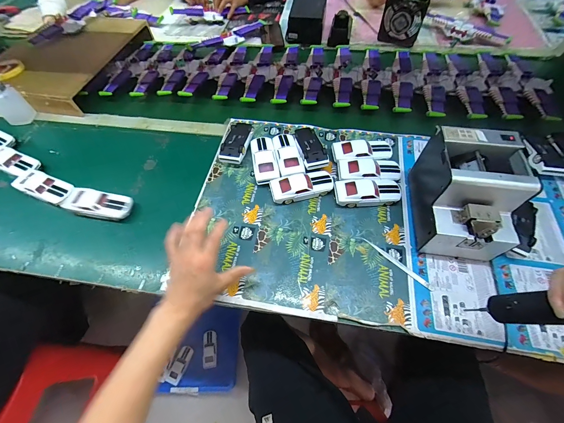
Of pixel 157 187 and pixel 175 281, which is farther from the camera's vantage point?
pixel 157 187

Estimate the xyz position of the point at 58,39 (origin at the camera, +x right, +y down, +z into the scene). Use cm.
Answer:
(-70.9, -54.8, 81.3)

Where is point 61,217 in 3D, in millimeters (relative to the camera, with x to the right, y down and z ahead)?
(-461, 12, 536)

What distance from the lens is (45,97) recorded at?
0.660 meters

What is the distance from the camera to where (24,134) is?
0.673 m

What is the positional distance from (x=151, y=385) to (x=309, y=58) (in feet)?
2.880

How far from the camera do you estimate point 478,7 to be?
0.974m

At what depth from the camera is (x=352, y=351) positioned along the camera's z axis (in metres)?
1.032

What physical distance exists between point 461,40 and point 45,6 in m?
1.532

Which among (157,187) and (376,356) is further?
(376,356)

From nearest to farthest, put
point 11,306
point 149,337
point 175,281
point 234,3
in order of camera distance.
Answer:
point 149,337 < point 175,281 < point 11,306 < point 234,3

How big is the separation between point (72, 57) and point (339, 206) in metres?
0.923

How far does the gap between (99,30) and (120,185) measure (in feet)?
2.263

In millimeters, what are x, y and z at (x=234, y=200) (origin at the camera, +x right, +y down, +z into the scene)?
(-103, -23, 549)

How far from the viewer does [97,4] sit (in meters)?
0.911

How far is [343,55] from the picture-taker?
0.795 metres

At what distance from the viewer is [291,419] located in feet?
1.709

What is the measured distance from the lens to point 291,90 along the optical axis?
28.61 inches

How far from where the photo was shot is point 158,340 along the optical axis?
0.347 metres

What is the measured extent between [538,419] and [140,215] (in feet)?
4.626

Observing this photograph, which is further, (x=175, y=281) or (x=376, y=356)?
(x=376, y=356)

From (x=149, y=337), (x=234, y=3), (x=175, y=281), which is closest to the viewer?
(x=149, y=337)

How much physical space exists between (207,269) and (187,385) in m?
0.868
